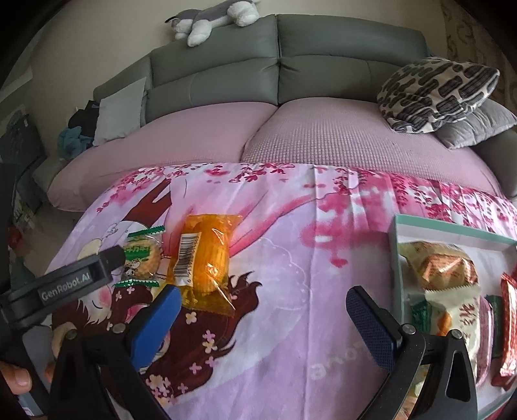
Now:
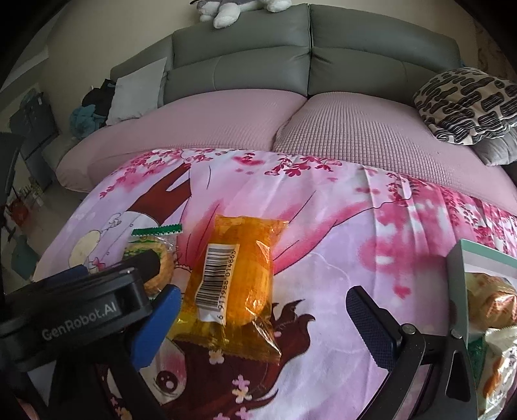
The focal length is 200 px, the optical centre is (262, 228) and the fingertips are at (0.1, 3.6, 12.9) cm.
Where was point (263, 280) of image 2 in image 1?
[219, 255]
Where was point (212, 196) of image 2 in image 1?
[187, 203]
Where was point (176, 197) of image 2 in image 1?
[160, 207]
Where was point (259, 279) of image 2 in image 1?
[215, 255]
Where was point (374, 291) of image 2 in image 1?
[312, 263]
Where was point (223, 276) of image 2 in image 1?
[190, 254]
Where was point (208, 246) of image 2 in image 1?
[182, 236]
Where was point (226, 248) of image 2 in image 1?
[193, 236]
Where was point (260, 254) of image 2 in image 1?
[216, 238]
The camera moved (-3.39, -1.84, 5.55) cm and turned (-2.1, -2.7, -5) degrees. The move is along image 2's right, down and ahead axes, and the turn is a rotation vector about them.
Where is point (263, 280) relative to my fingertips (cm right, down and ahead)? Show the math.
Same point in image 1: (219, 255)
Lens distortion: small
Corrected for the turn = (219, 255) rotated by (2.1, 2.7, 5) degrees = (227, 244)
Parallax in x = 227 - 263 = -36 px
Pixels from centre = 227 - 262 = -35 px
Depth = (focal length * move right - pixels from centre * move ahead) / parallax = (200 * (-3.39) - (-35) * 5.55) / (-36) = (-678 - (-194.25)) / (-36) = -483.75 / (-36) = 13.4 cm
Right of the camera = (x - centre x) * depth / focal length = (263 - 262) * 13.4 / 200 = 0.1 cm
Down from the camera = (y - centre y) * depth / focal length = (280 - 228) * 13.4 / 200 = 3.5 cm
Offset = (right, down, depth) - fingertips = (0.1, 3.5, 13.4) - (0.1, 3.6, 12.9) = (0.0, -0.1, 0.5) cm
Between the fingers? yes
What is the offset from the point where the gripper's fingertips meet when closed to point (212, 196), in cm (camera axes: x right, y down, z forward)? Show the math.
Same point in image 1: (187, 203)
Lens distortion: too large to triangulate
Depth ≈ 21.8 cm
Right of the camera ≈ -5.6 cm
Down from the camera ≈ -3.5 cm
Offset = (right, down, depth) - fingertips = (-5.6, -3.5, 21.8) - (0.1, 3.6, 12.9) = (-5.7, -7.1, 8.9) cm
Between the fingers? no
